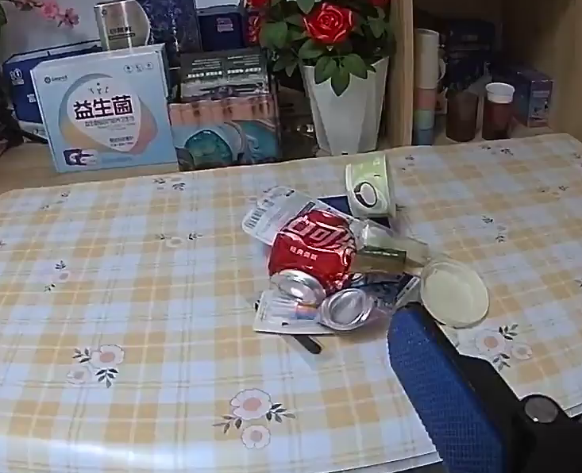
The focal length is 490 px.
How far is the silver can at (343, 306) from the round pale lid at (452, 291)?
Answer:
About 16.1 cm apart.
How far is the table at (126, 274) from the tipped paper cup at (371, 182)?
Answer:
About 34.2 cm apart.
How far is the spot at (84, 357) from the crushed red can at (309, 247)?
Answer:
About 28.4 cm apart.
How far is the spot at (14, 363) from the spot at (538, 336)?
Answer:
About 60.1 cm apart.
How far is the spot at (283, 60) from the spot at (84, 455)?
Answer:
About 72.8 cm apart.
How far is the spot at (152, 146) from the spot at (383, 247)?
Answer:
About 56.9 cm apart.
